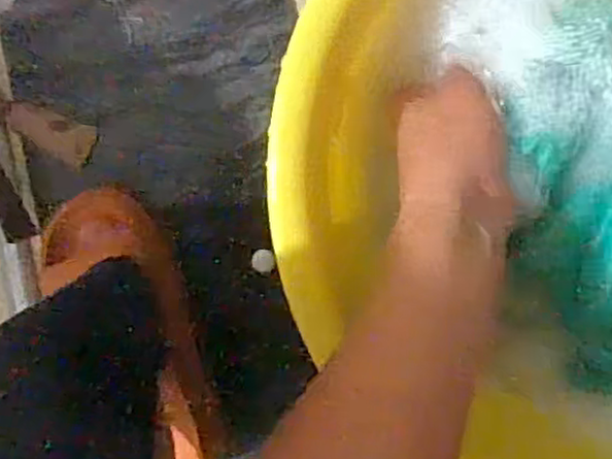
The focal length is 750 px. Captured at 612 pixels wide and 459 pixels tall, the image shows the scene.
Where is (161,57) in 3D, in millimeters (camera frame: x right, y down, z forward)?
(-127, -151, 638)

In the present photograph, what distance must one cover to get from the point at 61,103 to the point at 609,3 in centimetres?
47.1

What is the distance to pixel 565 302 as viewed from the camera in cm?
40.4

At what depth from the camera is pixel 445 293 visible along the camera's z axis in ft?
1.050

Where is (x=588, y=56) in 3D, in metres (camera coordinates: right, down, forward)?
(0.130, -0.080, 0.345)

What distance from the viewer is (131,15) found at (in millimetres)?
638

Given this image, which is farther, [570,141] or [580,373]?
[580,373]

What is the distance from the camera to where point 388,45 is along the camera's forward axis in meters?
0.384

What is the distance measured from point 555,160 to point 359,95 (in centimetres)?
10.0

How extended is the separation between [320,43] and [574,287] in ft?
0.623

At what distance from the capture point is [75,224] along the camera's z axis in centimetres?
65.4

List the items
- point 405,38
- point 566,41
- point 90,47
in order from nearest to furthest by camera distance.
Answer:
point 566,41, point 405,38, point 90,47

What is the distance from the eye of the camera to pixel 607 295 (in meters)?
0.400

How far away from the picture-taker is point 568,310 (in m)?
0.405

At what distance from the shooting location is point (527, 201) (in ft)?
1.195

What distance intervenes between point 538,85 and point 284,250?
142 millimetres

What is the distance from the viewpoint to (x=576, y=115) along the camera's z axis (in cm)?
35.3

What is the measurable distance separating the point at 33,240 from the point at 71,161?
79mm

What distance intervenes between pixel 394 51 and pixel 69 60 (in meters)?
0.368

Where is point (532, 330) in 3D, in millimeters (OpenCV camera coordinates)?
(117, 51, 408)

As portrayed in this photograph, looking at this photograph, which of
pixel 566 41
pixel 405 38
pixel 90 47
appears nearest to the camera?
pixel 566 41
